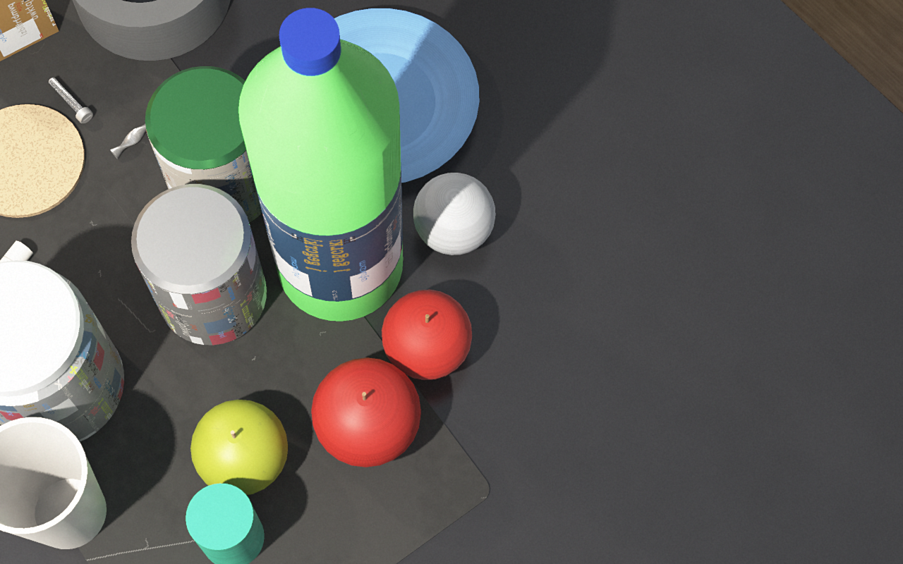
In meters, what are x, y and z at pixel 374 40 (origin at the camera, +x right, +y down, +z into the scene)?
(-0.057, -0.178, 1.065)

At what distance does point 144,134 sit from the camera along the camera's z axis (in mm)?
1041

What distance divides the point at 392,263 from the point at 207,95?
16.1 centimetres

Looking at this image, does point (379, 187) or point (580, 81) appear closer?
point (379, 187)

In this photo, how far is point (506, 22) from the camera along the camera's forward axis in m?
1.082

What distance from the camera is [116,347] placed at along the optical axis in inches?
38.76

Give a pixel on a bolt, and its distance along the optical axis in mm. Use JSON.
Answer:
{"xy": [80, 111], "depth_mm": 1034}

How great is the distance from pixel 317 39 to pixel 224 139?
218 millimetres

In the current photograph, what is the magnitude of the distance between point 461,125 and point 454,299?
0.422 ft

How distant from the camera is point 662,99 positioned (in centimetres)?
106.3

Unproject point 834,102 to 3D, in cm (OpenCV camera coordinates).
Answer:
(28.2, -13.2, 106.5)

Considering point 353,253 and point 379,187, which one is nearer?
point 379,187

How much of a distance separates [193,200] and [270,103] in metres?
0.167

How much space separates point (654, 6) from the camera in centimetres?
109.0

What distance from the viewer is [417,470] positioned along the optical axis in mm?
959

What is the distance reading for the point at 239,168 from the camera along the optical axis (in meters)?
0.934

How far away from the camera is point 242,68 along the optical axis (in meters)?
1.064

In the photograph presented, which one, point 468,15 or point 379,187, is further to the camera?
point 468,15
